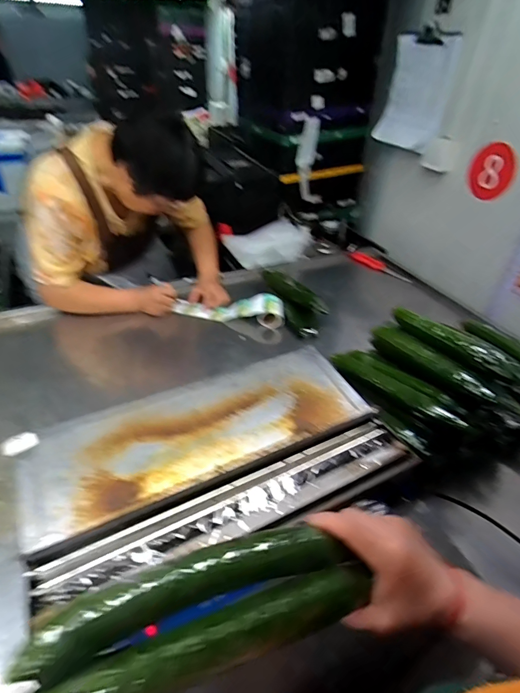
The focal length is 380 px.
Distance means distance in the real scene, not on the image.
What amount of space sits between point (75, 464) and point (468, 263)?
1194 millimetres

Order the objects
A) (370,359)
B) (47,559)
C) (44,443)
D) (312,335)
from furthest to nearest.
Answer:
(312,335)
(370,359)
(44,443)
(47,559)

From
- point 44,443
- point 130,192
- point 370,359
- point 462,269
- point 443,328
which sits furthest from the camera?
point 462,269

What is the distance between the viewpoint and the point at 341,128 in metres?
1.440

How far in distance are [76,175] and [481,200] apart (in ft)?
3.368

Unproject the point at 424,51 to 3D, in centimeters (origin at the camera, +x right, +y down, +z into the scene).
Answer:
(41.8, -75.0, 96.4)

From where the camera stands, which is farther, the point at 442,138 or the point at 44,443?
the point at 442,138

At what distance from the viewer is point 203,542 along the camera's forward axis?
0.425 metres

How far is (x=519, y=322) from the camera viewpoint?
3.298 ft

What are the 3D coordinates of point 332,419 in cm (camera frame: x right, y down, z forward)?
(10.9, 11.0, 57.1)

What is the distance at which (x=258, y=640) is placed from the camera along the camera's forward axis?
269 mm

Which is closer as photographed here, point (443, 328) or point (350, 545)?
point (350, 545)

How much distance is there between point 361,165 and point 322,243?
39.3 centimetres

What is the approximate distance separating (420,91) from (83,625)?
127.2 cm

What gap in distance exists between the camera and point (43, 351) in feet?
3.117

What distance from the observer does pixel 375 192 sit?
1463 millimetres

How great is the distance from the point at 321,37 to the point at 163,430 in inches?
54.42

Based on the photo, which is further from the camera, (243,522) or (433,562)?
(243,522)

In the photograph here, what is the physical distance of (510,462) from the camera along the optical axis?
29.41 inches

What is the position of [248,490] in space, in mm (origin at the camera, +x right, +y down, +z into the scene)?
(-15, 180, 479)

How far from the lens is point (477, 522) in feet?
1.955

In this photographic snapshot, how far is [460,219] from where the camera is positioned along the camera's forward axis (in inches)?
44.41

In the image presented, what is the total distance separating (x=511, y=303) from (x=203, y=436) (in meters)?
0.928
